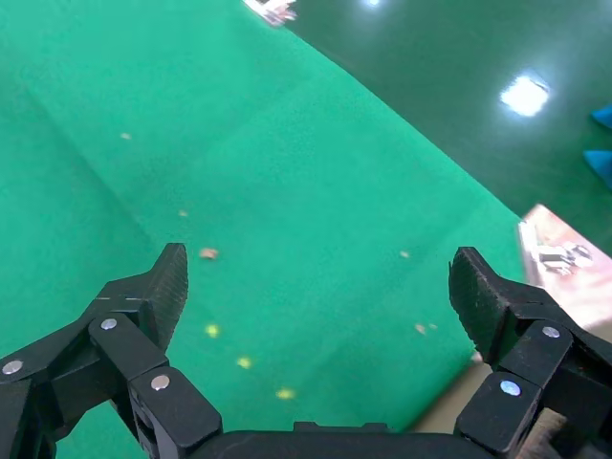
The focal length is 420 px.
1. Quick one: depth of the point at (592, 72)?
21.7 inches
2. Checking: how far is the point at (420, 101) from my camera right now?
22.0 inches
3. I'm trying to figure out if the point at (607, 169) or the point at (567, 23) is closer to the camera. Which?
the point at (607, 169)
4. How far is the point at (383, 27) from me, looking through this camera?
23.8 inches
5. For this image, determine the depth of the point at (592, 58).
22.0 inches
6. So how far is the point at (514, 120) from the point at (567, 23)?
6.9 inches
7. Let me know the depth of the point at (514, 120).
21.2 inches
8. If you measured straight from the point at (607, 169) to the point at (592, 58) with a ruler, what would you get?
6.5 inches
